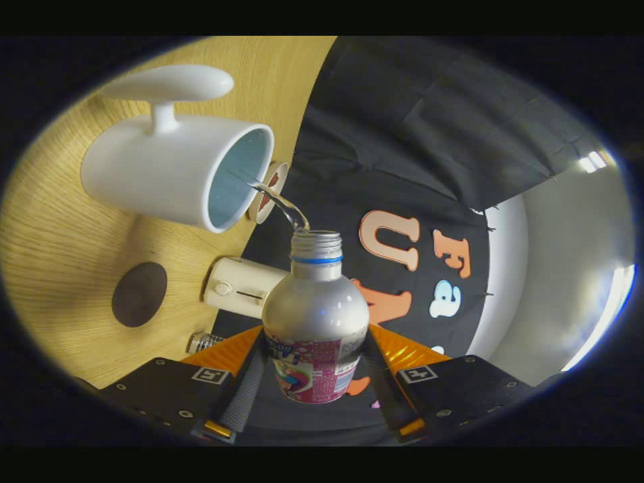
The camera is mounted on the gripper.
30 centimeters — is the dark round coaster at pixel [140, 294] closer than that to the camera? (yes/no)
yes
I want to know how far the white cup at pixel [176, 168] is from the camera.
~7.5 centimeters
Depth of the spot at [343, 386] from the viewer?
~12.2 centimeters
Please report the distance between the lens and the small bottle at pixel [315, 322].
~10.1 centimeters
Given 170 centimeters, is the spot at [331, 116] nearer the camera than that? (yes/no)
yes
